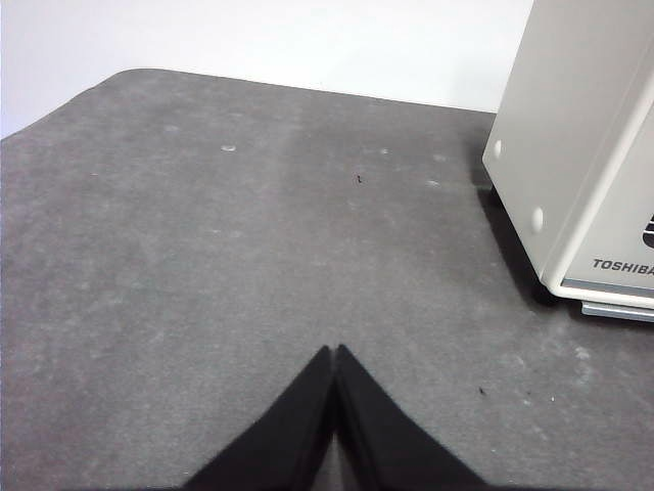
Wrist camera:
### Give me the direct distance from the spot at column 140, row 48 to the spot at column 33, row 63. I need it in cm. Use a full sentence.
Measured point to point, the spot at column 140, row 48 and the spot at column 33, row 63 are 16.8 cm apart.

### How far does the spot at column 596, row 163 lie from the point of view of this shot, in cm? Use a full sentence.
The spot at column 596, row 163 sits 26.7 cm from the camera.

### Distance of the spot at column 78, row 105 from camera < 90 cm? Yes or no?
yes

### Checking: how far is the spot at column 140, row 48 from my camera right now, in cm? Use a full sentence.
Seen from the camera, the spot at column 140, row 48 lies at a depth of 68.2 cm.

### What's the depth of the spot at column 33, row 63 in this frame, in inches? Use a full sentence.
The spot at column 33, row 63 appears at a camera distance of 27.4 in.

